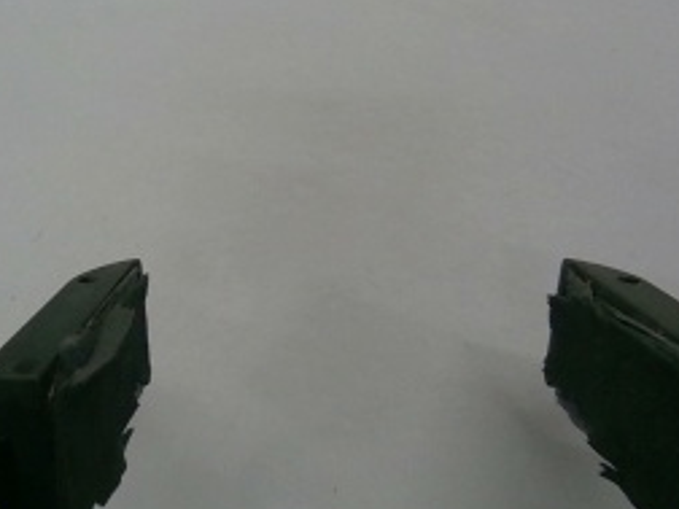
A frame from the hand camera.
Operator: Taking depth into account, what's the distance between the surface at x=262, y=483 and the surface at x=505, y=17?
Robot: approximately 0.141 m
Operator: What's the distance from my viewpoint to the surface at x=505, y=17?
Robot: approximately 0.171 m
Operator: Determine the distance from the surface at x=583, y=65 to the surface at x=84, y=47.
Robot: approximately 0.146 m
Operator: Next: depth of the surface at x=84, y=47 minus depth of the surface at x=243, y=410.
Robot: approximately 0.054 m
Operator: How far away does the surface at x=583, y=65 sit from the point where this was shot?
Robot: approximately 0.161 m
Operator: Which is closest to the camera between the surface at x=262, y=483 and the surface at x=370, y=57?
Robot: the surface at x=262, y=483
Operator: Quick one: depth of the surface at x=451, y=491?
Robot: approximately 0.114 m
